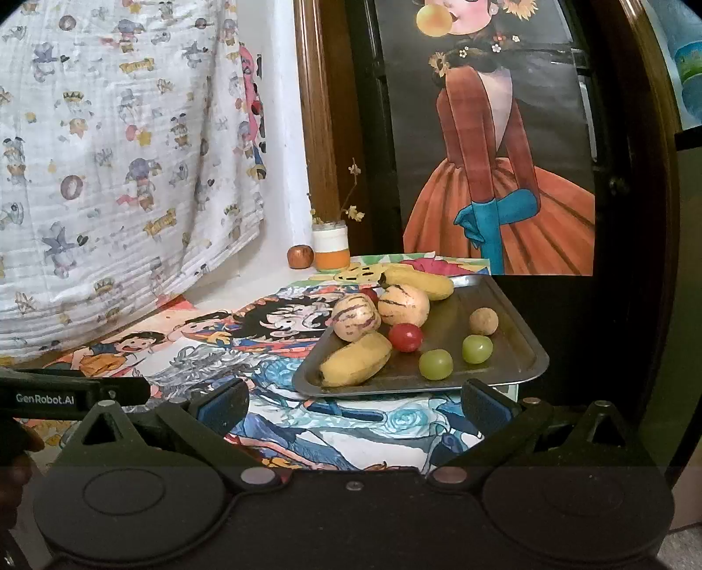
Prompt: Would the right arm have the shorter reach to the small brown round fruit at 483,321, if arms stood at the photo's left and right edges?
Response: Yes.

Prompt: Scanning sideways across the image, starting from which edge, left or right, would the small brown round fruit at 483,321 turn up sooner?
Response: Right.

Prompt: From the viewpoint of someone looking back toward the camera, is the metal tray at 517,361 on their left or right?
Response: Left.

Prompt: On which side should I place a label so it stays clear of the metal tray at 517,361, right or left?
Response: Left.

